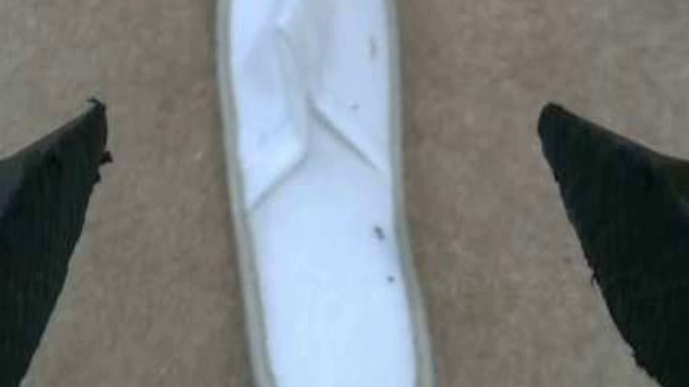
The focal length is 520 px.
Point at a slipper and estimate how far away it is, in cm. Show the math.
Position in the image: (308, 59)
Edges: (228, 185), (400, 167)
Size in the image = √((400 − 228)² + (185 − 167)²) = 173 px
Physical size ≈ 9.2 cm
Depth = focal length × physical size ÷ size in the image = 520 × 9.2 ÷ 173 = 27.7 cm
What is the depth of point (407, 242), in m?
0.261
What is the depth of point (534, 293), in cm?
26.7
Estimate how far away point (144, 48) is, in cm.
31.2
